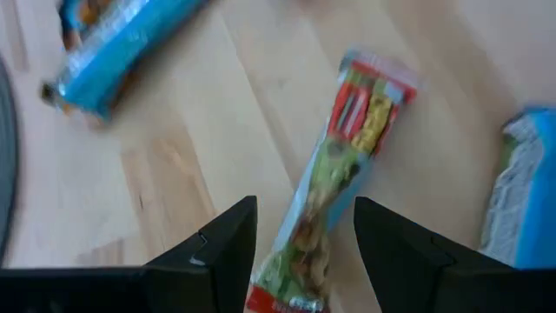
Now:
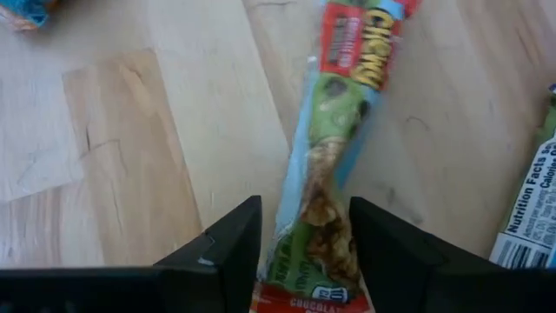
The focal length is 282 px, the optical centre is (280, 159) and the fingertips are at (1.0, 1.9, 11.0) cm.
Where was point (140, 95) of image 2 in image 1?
[178, 163]
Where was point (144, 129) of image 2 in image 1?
[182, 190]
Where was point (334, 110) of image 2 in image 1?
[330, 167]
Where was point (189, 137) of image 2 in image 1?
[217, 192]
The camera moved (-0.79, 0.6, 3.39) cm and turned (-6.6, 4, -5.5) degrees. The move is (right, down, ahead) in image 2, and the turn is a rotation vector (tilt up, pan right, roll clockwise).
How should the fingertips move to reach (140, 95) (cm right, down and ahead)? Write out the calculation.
Match in image 1: (178, 163)
Lens distortion: small
Without the rotation = (178, 163) rotated by (6.6, -4, 5.5) degrees = (156, 119)
Shift in y = 119 - 95 = 24 px
Pixels from centre = 119 - 159 = -40 px
Depth = (focal length × move down - pixels from centre × move ahead) / shift = (282 × 0.6 - (-40) × 3.39) / 24 = (169.2 - (-135.6)) / 24 = 304.8 / 24 = 12.7 cm
Right of the camera = (x - centre x) × depth / focal length = (140 - 280) × 12.7 / 282 = -6.3 cm
Down from the camera = (y - centre y) × depth / focal length = (95 - 159) × 12.7 / 282 = -2.9 cm
From the fingertips = (right, down, depth) - fingertips = (-6.3, -2.9, 12.7) - (1.0, 1.9, 11.0) = (-7.3, -4.8, 1.7) cm
Between the fingers? no
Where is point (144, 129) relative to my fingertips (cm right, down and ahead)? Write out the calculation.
Match in image 1: (182, 190)
Lens distortion: small
Without the rotation = (182, 190) rotated by (6.6, -4, 5.5) degrees = (159, 147)
Shift in y = 147 - 129 = 18 px
Pixels from centre = 147 - 159 = -12 px
Depth = (focal length × move down - pixels from centre × move ahead) / shift = (282 × 0.6 - (-12) × 3.39) / 18 = (169.2 - (-40.68)) / 18 = 209.88 / 18 = 11.7 cm
Right of the camera = (x - centre x) × depth / focal length = (144 - 280) × 11.7 / 282 = -5.6 cm
Down from the camera = (y - centre y) × depth / focal length = (129 - 159) × 11.7 / 282 = -1.2 cm
From the fingertips = (right, down, depth) - fingertips = (-5.6, -1.2, 11.7) - (1.0, 1.9, 11.0) = (-6.6, -3.1, 0.7) cm
Between the fingers? no
